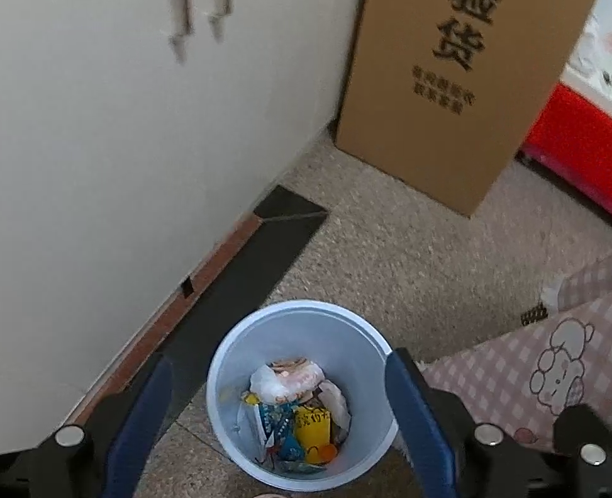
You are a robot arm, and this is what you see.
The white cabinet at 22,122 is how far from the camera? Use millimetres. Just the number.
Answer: 251
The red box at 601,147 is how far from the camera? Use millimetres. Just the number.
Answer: 928
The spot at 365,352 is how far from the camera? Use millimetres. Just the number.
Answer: 527
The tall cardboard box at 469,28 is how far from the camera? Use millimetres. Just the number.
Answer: 640
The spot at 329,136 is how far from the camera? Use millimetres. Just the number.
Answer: 1085
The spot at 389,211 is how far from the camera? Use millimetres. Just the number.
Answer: 966
